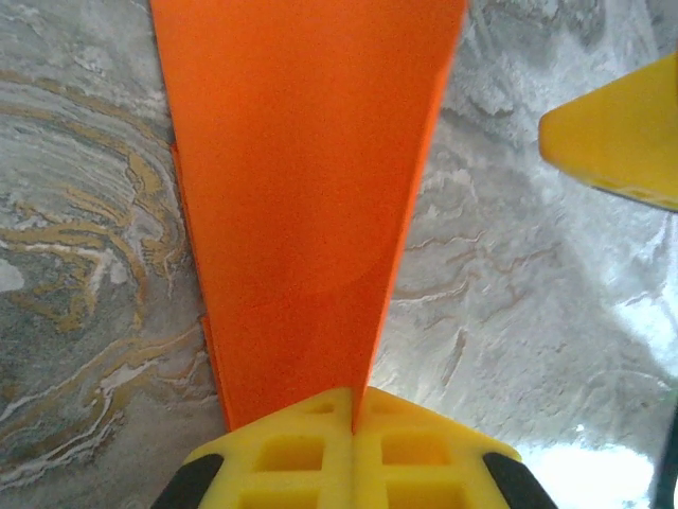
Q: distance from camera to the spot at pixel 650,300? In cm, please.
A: Roughly 32.3cm
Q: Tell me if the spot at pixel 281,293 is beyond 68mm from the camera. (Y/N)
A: Y
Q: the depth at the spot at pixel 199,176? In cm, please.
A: Roughly 10.3cm
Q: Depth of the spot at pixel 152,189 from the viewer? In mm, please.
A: Roughly 96mm
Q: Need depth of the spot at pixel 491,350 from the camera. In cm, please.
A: Roughly 17.6cm
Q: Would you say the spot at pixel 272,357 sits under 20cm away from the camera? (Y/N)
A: Y
